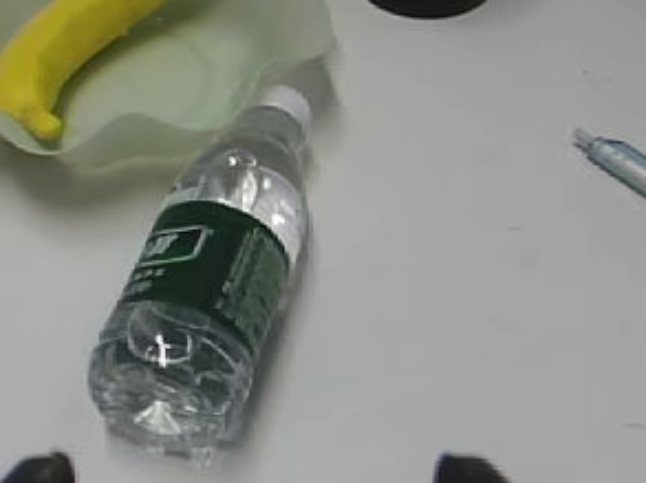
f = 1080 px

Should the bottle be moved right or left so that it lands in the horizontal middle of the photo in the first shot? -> Right
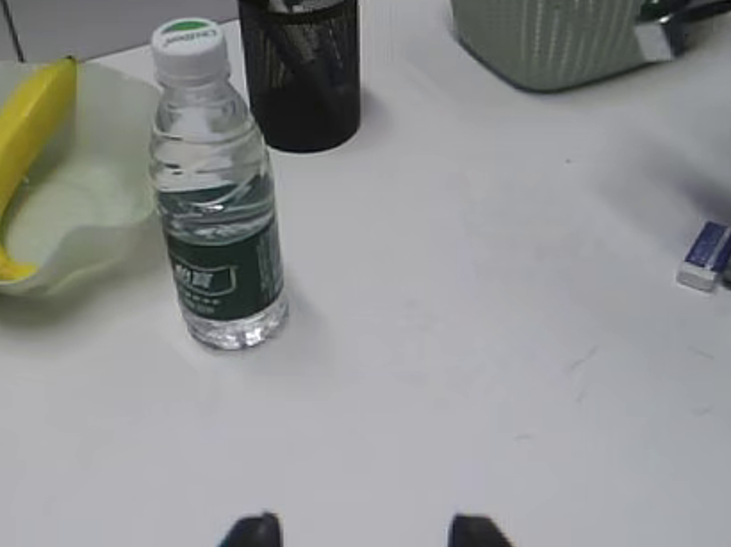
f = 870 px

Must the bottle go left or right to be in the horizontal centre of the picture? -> Right
